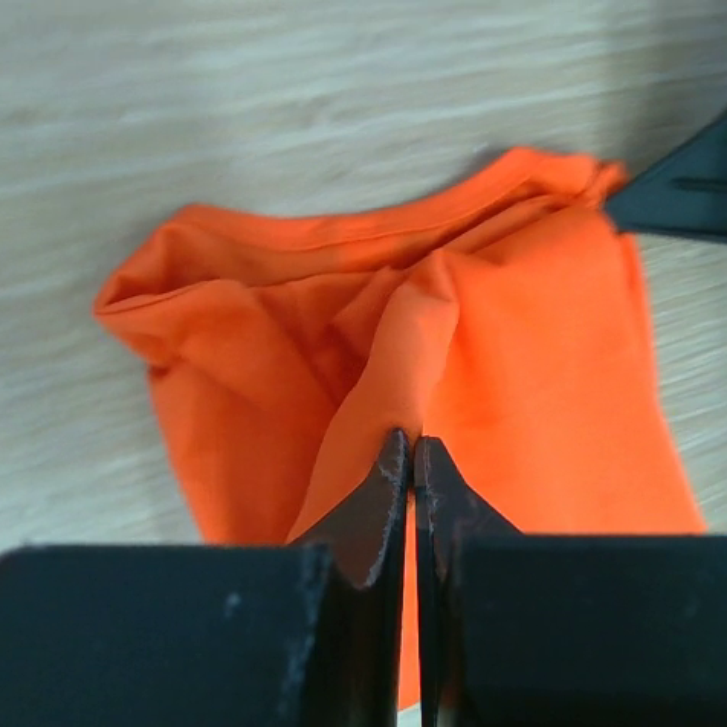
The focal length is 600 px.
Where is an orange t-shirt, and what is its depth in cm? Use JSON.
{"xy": [474, 316], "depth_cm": 23.9}
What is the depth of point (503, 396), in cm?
25.1
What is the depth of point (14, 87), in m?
0.21
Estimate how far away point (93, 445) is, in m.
0.23
